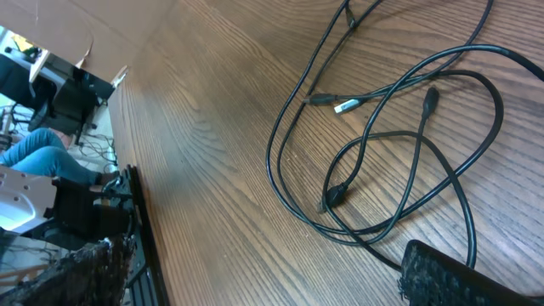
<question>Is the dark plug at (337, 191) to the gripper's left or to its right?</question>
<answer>right</answer>
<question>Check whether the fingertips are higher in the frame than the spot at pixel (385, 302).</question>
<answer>yes</answer>
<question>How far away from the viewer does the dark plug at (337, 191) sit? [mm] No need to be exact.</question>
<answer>283</answer>
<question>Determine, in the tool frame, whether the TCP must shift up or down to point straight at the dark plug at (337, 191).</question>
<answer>down</answer>
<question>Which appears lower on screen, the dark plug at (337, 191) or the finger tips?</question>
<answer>the finger tips</answer>
